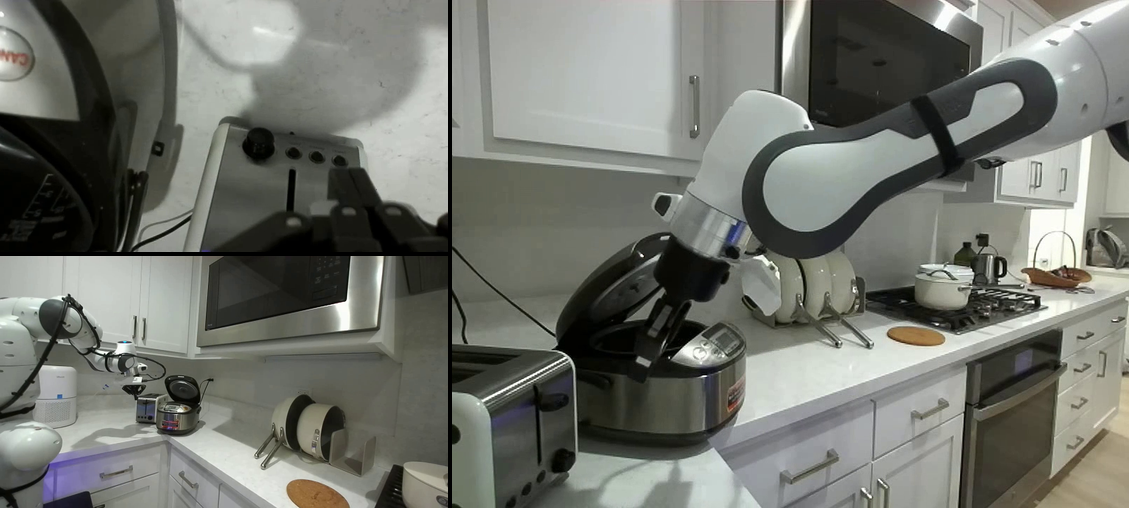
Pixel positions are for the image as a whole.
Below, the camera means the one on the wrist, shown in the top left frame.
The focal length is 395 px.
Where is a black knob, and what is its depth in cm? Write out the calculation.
Position in the image: (258, 143)
Endpoints: (258, 127), (258, 161)
Apparent size = 161 - 127 = 34 px
Physical size ≈ 3.1 cm
Distance = focal length * physical size / apparent size = 395 * 3.1 / 34 = 36.0 cm
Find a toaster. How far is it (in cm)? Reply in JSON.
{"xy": [249, 193], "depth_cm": 32.9}
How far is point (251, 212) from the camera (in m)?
0.318
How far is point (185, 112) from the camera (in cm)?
40.7
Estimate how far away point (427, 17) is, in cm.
31.3
